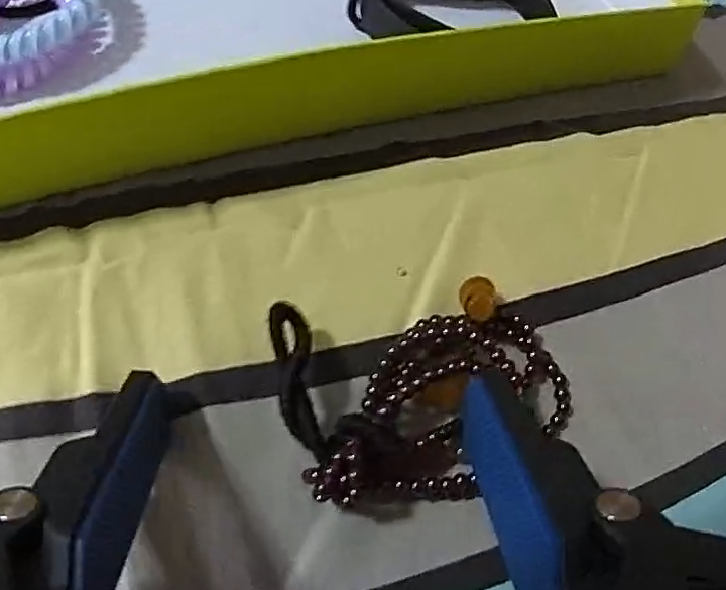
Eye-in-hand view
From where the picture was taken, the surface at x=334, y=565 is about eleven centimetres away.
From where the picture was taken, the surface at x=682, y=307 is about fifteen centimetres away.
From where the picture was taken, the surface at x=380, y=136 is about sixteen centimetres away.
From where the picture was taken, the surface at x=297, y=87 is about fourteen centimetres away.
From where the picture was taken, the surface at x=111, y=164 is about fourteen centimetres away.
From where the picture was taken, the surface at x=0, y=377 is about twelve centimetres away.
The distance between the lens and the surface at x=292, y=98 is fourteen centimetres.
